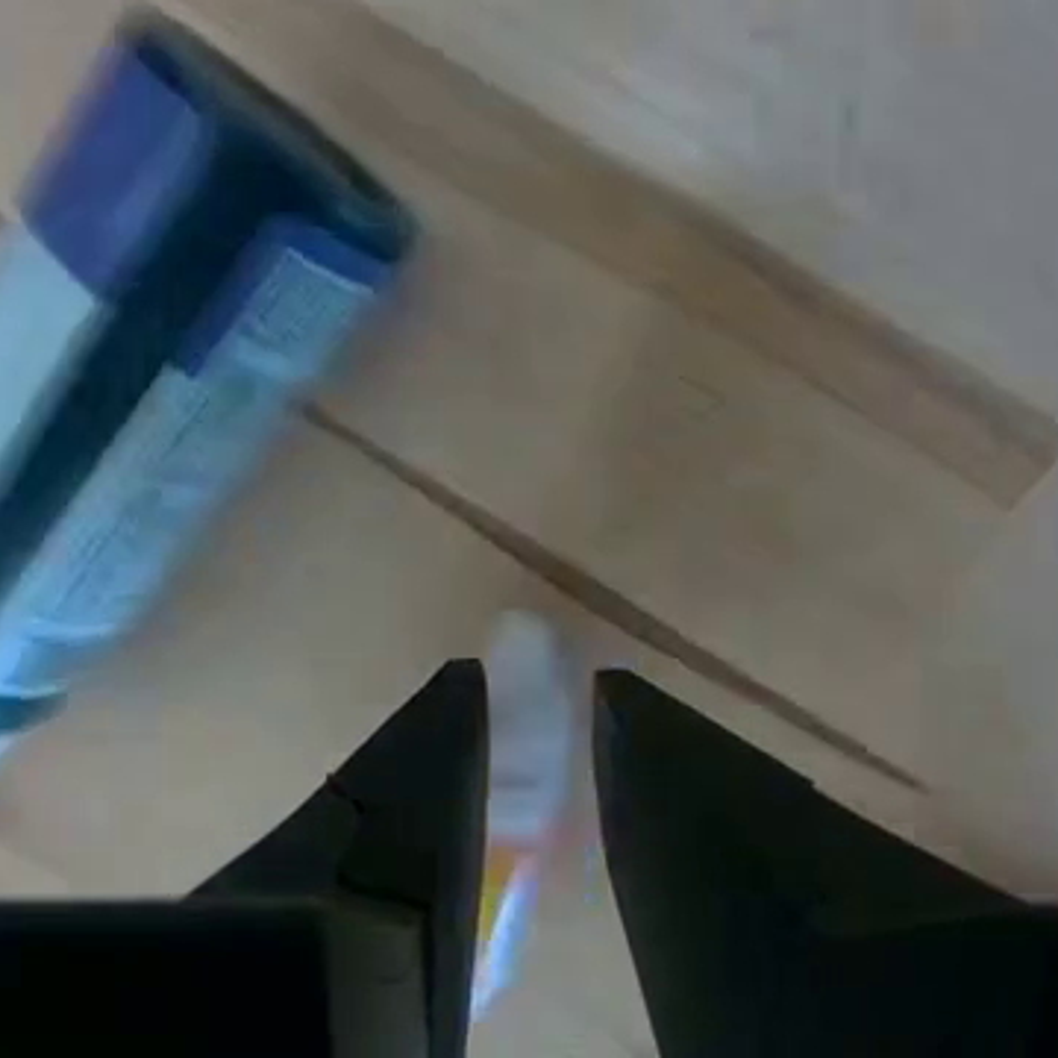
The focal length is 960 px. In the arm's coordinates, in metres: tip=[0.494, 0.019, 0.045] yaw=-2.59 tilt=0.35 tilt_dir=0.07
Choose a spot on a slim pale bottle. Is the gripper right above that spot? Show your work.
Slim pale bottle: at (515, 780)
Where the gripper would land: (574, 653)
Gap right in the image: about -0.008 m
Gap up in the image: about -0.019 m
Image right, in the arm's axes = (cos(yaw), sin(yaw)) = (cos(-2.59), sin(-2.59)) = (-0.852, -0.524)
Image up, in the arm's axes = (-sin(yaw), cos(yaw)) = (0.524, -0.852)
Move = gap right * image right + gap up * image up = -0.008 * (-0.852, -0.524) + (-0.019) * (0.524, -0.852) = (-0.003, 0.020) m
Goal = tip + move = (0.494, 0.019) + (-0.003, 0.020) = (0.491, 0.039) m
Length of the move = sqrt((-0.003)^2 + 0.020^2) = 0.02022 m
Lined up (within 0.02 m)? 0.02022 >= 0.02, so no
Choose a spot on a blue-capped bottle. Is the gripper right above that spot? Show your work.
Blue-capped bottle: at (77, 442)
Where the gripper would land: (574, 653)
Gap right in the image: about -0.042 m
Gap up in the image: about 0.032 m
Image right, in the arm's axes = (cos(yaw), sin(yaw)) = (cos(-2.59), sin(-2.59)) = (-0.852, -0.524)
Image up, in the arm's axes = (-sin(yaw), cos(yaw)) = (0.524, -0.852)
Move = gap right * image right + gap up * image up = -0.042 * (-0.852, -0.524) + 0.032 * (0.524, -0.852) = (0.053, -0.005) m
Goal = tip + move = (0.494, 0.019) + (0.053, -0.005) = (0.547, 0.014) m
Length of the move = sqrt(0.053^2 + (-0.005)^2) = 0.053 m
Lined up (within 0.02 m)? 0.053 >= 0.02, so no
